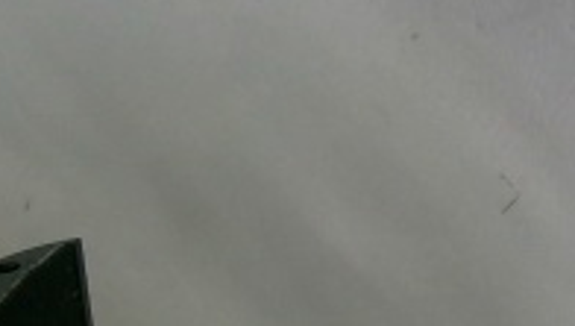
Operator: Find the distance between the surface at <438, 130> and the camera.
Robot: 13.8 cm
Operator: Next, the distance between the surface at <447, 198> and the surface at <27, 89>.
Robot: 9.5 cm
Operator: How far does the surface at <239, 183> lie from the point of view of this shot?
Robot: 14.2 cm
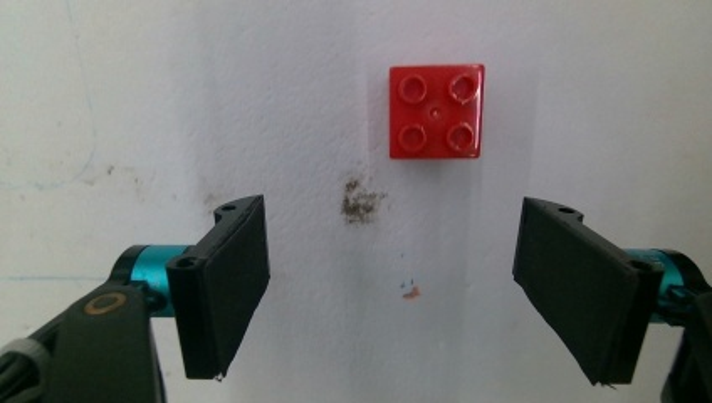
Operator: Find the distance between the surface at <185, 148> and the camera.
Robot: 17.6 cm
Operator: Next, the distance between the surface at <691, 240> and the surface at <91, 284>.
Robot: 30.5 cm
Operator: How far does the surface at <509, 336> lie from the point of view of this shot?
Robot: 18.7 cm
